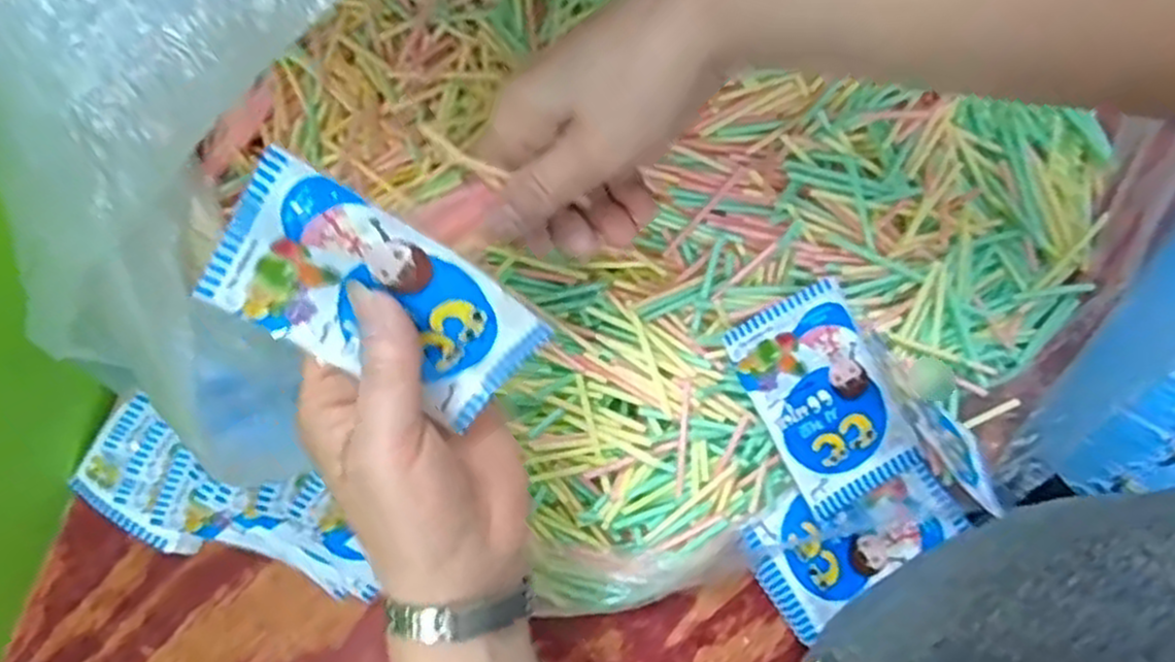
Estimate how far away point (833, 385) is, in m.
0.41
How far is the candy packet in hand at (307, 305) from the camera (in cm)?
27.7
